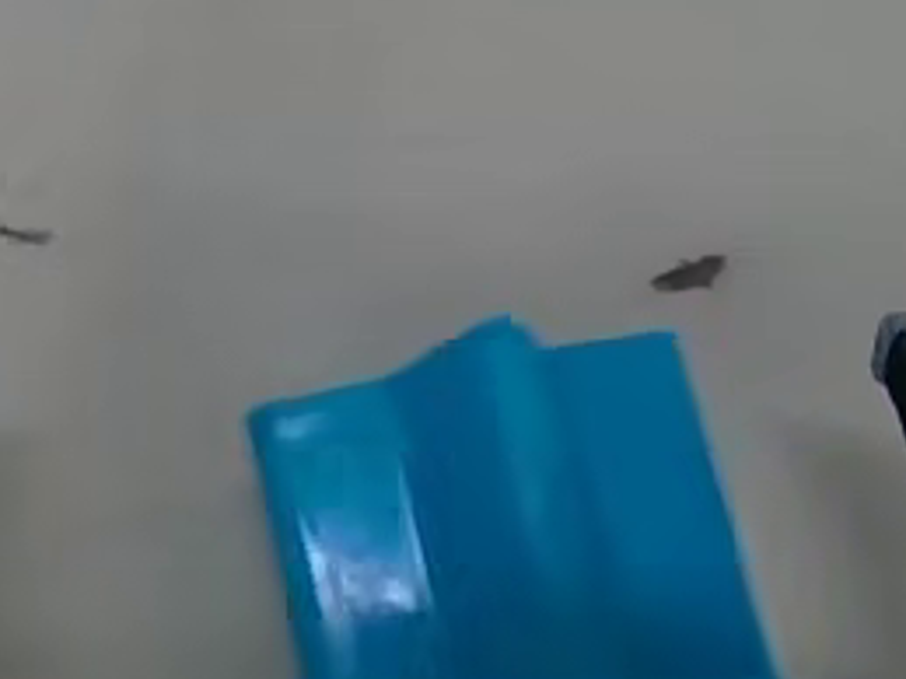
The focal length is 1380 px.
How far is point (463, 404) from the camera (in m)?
0.096
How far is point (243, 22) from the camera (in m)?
0.134
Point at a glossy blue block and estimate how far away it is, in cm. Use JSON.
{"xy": [515, 558], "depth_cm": 9.1}
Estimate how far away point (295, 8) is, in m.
0.135
